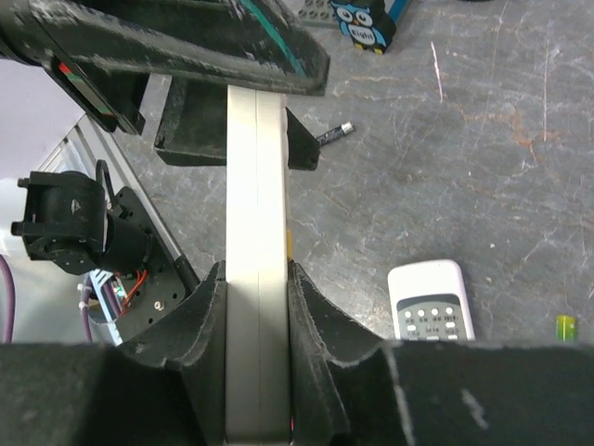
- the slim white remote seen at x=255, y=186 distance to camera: 13.0 cm
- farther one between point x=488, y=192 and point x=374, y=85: point x=374, y=85
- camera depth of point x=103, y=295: 48.2 cm
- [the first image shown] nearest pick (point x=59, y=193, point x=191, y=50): point x=191, y=50
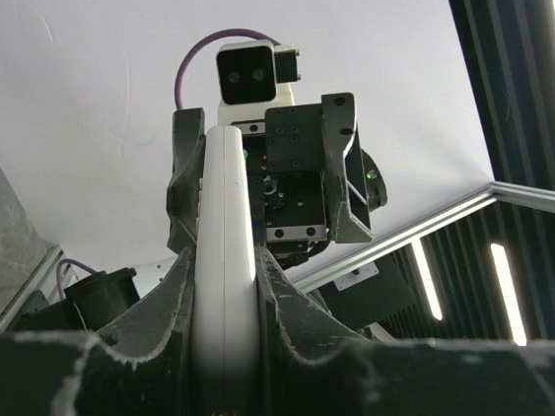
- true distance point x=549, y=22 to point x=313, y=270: 192.2 cm
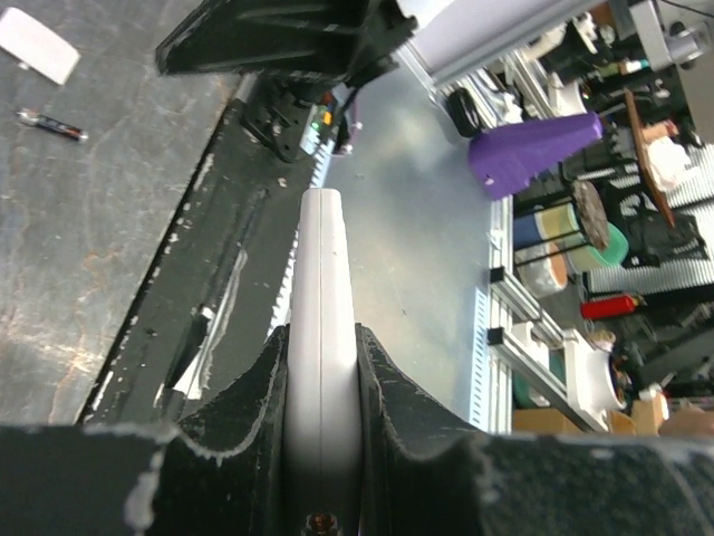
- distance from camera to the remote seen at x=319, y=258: 14.6 cm
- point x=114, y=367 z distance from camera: 31.7 cm
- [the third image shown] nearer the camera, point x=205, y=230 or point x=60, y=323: point x=60, y=323
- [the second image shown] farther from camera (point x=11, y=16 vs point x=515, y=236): point x=515, y=236
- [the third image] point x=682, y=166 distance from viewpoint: 318.1 cm
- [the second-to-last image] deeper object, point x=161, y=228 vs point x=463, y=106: point x=463, y=106
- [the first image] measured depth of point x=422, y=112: 37.7 cm
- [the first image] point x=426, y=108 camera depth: 37.7 cm
